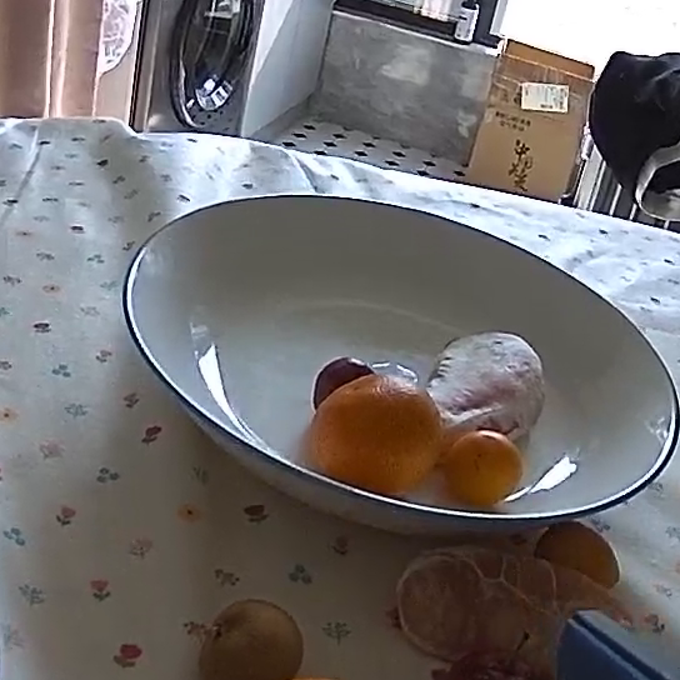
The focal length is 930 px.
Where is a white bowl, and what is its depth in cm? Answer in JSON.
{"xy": [279, 269], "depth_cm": 38.5}
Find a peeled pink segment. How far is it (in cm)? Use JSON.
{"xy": [491, 383], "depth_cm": 33.4}
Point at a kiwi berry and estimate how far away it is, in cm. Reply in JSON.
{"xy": [249, 651], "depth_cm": 22.4}
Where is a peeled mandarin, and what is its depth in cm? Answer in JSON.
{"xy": [479, 599], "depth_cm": 25.7}
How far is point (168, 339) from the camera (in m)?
0.32
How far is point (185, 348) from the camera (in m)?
0.33
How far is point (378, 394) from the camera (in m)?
0.28
